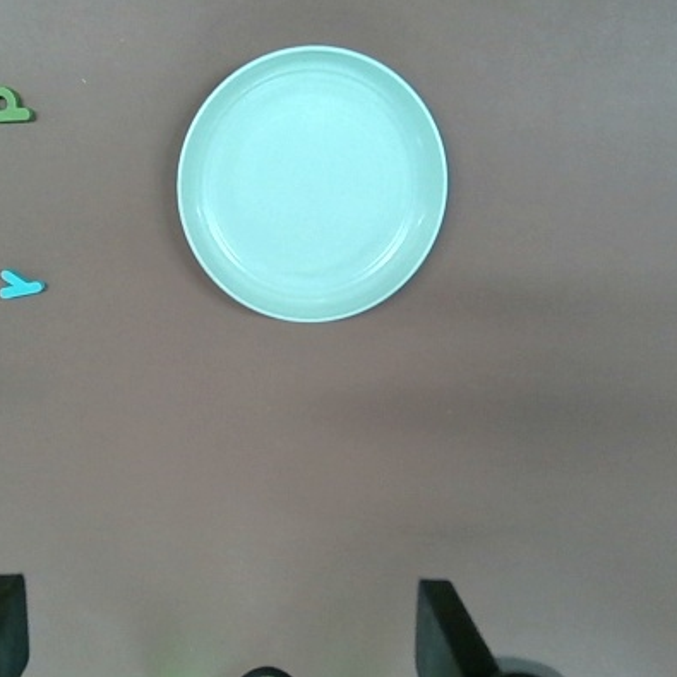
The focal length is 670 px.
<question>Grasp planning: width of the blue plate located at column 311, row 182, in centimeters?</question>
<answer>19.8 cm</answer>
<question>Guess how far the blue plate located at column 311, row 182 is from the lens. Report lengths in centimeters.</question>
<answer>50.5 cm</answer>
